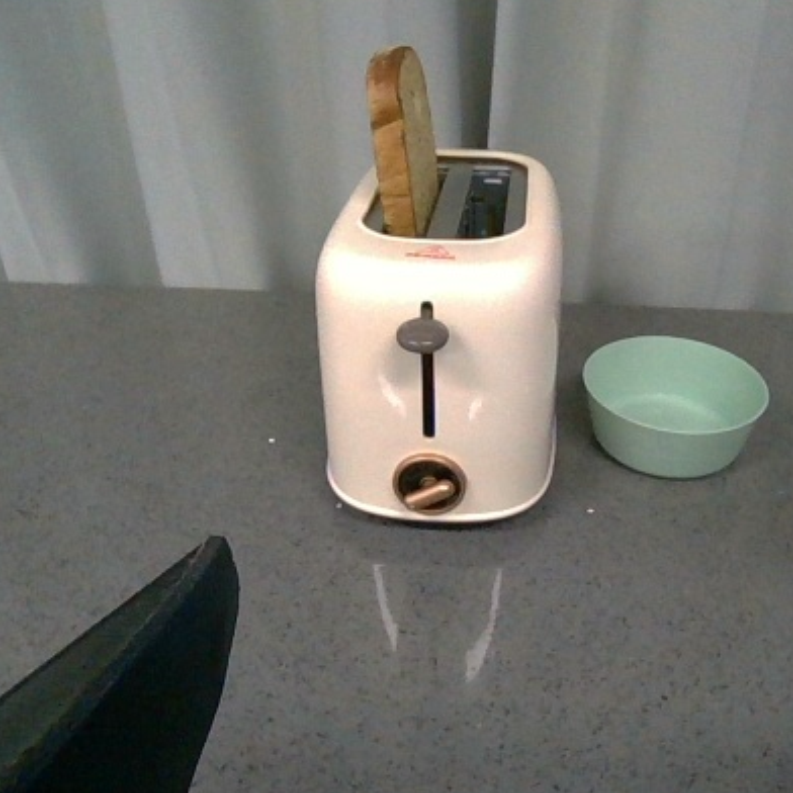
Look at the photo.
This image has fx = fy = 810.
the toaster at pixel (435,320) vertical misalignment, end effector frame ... 0.087 meters down.
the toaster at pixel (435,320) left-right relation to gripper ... Left.
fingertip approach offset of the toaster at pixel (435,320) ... 0.270 meters.
